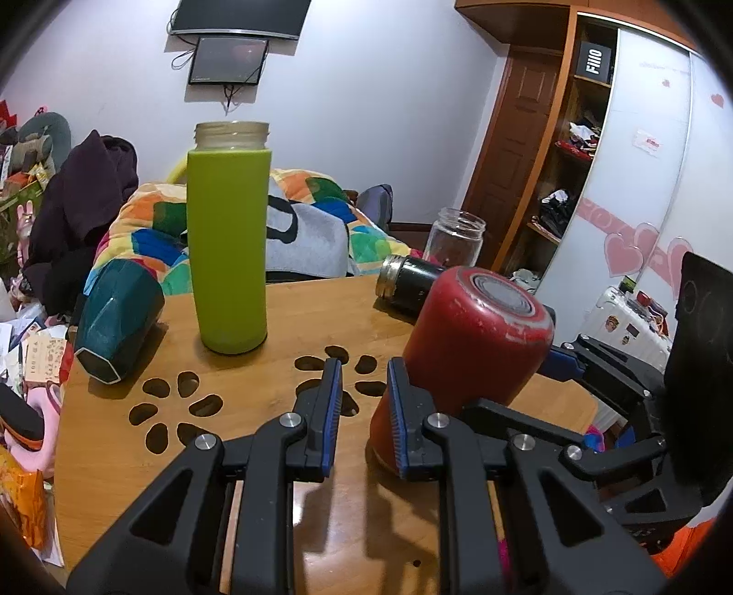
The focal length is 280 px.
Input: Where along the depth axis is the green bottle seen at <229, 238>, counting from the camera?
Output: ~17.1 centimeters.
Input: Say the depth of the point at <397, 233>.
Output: ~231.4 centimeters.
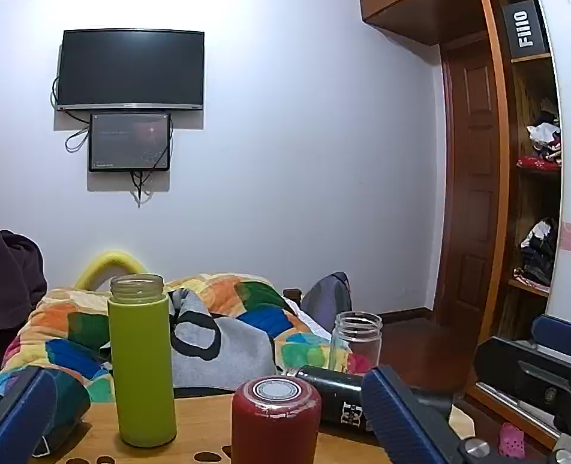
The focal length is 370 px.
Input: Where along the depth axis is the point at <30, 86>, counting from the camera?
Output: ~143.9 centimeters.
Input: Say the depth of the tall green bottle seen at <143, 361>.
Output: ~31.8 centimeters.
